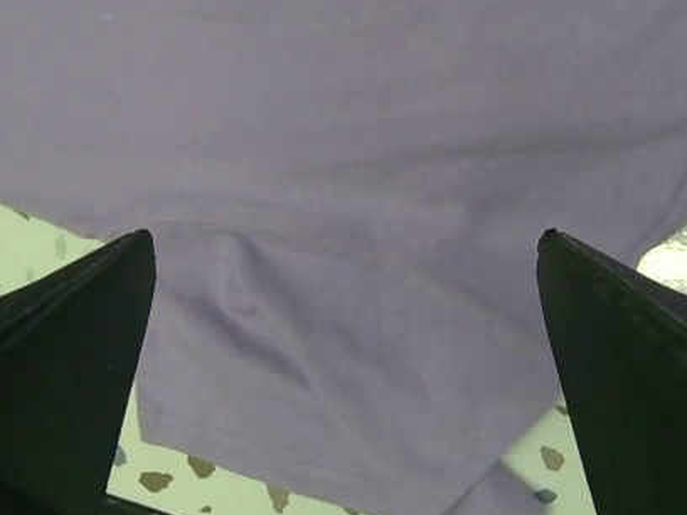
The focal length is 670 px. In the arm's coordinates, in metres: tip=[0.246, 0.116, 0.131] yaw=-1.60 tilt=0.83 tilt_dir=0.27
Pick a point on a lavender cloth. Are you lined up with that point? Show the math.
Lavender cloth: at (339, 22)
Spot straight below the gripper: (440, 186)
Gap right in the image ≈ -0.041 m
Gap up in the image ≈ 0.065 m
Image right, in the arm's axes = (cos(yaw), sin(yaw)) = (cos(-1.60), sin(-1.60)) = (-0.029, -1.000)
Image up, in the arm's axes = (-sin(yaw), cos(yaw)) = (1.000, -0.029)
Move = gap right * image right + gap up * image up = -0.041 * (-0.029, -1.000) + 0.065 * (1.000, -0.029) = (0.066, 0.039) m
Target = tip + move = (0.246, 0.116) + (0.066, 0.039) = (0.312, 0.155) m
Distance to move = sqrt(0.066^2 + 0.039^2) = 0.077 m
Lined up (within 0.02 m)? 0.077 >= 0.02, so no
